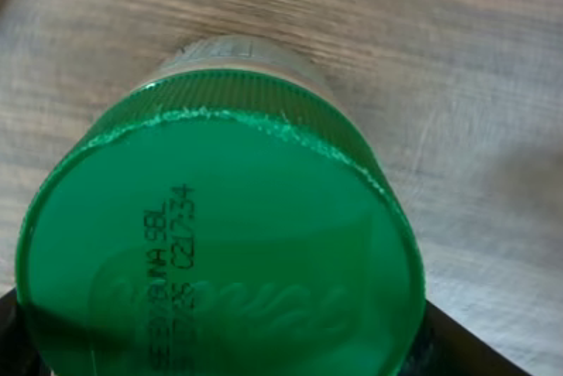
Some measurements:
What's the depth to the green-lidded jar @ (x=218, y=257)? Roughly is fine. Spell it out.

Seven centimetres

